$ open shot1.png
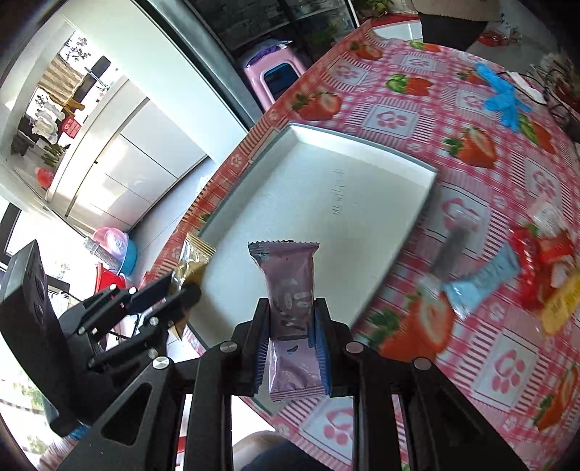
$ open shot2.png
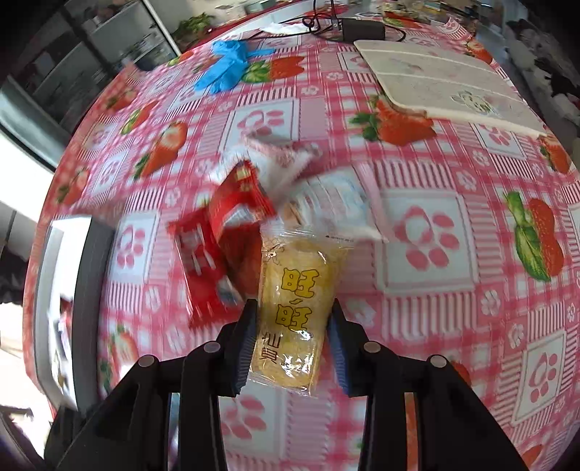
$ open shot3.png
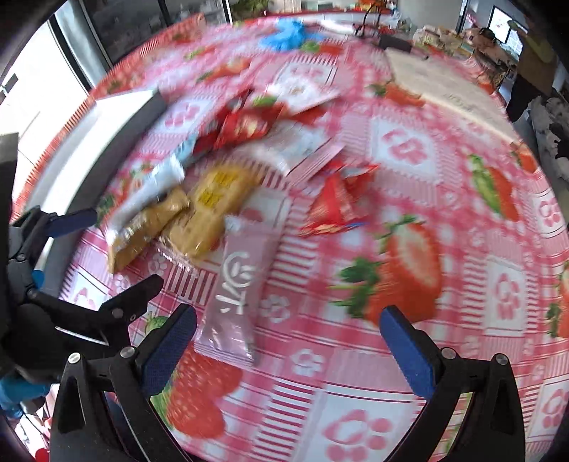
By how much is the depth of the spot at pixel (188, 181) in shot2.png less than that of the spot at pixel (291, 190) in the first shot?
9.1cm
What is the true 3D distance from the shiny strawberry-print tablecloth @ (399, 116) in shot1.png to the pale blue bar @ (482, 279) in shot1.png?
24.9cm
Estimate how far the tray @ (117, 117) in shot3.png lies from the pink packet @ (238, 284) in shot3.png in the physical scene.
32.0cm
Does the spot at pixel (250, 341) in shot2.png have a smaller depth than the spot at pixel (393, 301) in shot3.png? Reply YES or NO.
YES
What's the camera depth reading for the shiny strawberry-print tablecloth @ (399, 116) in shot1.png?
25.9cm
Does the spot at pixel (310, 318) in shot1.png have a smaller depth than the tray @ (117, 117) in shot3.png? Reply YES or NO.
YES
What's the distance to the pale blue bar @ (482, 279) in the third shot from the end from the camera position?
14.7cm
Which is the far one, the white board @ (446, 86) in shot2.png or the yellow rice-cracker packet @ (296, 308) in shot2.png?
The white board
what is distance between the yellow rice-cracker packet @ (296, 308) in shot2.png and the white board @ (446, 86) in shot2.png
26.8cm
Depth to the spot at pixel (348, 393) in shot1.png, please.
6.5cm
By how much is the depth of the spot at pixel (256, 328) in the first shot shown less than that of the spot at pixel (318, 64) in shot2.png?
11.5cm
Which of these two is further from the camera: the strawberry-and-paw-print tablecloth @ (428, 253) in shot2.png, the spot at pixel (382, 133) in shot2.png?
The spot at pixel (382, 133) in shot2.png
